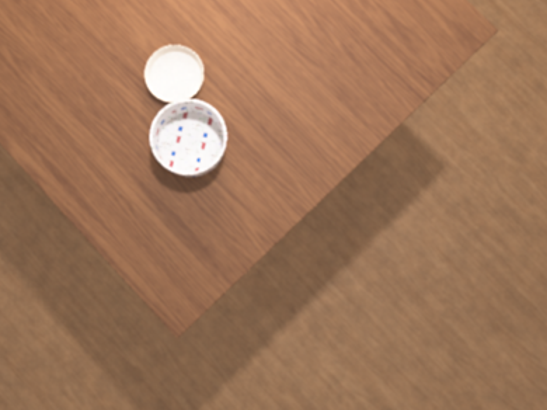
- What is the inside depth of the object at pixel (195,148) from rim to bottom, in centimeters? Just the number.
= 7
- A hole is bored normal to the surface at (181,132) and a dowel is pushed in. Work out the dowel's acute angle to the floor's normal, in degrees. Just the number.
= 0
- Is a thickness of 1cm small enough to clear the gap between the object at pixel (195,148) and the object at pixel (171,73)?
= Yes
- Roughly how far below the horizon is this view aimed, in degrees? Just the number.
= 84
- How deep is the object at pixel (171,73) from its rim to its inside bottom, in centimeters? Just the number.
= 2
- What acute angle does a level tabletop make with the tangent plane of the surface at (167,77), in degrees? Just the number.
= 0
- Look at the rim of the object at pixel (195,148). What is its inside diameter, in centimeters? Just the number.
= 17
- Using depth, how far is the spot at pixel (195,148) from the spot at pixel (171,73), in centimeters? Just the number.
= 20
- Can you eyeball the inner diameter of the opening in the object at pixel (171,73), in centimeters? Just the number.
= 14
